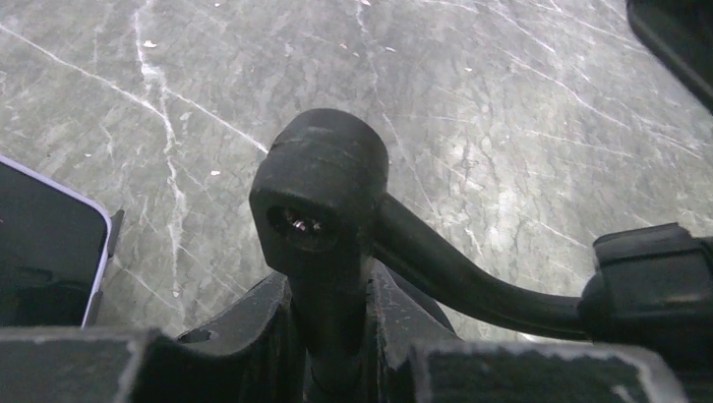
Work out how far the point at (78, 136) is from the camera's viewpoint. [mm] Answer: Maybe 258mm.
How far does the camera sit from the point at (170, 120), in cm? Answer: It's 28cm away.
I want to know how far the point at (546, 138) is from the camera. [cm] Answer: The camera is 31cm from the point at (546, 138).
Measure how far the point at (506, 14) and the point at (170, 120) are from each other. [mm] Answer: The distance is about 336mm.
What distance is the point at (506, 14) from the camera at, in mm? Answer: I'd say 424mm.
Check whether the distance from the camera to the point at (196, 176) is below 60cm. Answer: yep
